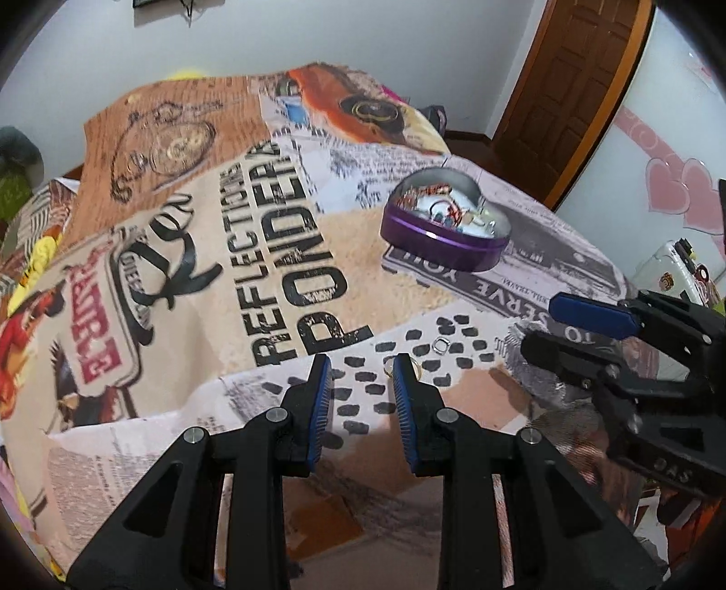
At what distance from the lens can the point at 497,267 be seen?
209mm

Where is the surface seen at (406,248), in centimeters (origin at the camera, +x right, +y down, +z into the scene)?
(3.3, -3.4, 20.7)

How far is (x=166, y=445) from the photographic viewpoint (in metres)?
0.110

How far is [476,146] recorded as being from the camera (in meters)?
1.794

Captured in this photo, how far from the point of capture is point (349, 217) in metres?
0.221

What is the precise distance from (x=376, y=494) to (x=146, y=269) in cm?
23.1

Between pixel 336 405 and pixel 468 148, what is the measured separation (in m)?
2.099

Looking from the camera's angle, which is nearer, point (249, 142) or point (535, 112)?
point (249, 142)

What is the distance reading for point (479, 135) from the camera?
183.5cm

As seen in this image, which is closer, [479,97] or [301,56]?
[301,56]

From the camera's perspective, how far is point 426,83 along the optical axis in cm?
132.5

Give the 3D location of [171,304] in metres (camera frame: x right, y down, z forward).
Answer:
(-0.126, 0.008, 0.152)

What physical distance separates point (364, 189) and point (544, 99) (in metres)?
1.972

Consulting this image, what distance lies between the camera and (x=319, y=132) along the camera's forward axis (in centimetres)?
37.0

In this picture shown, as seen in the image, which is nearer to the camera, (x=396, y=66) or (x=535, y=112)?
(x=396, y=66)

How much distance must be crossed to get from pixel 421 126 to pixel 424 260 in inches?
21.05

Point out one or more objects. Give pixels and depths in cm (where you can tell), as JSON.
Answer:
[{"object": "printed bed cover", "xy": [227, 254], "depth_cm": 18.0}, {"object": "small silver ring", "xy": [440, 346]}, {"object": "purple heart-shaped metal tin", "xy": [442, 233], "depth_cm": 18.4}, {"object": "small gold ring", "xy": [389, 367]}]

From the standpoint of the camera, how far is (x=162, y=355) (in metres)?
0.140
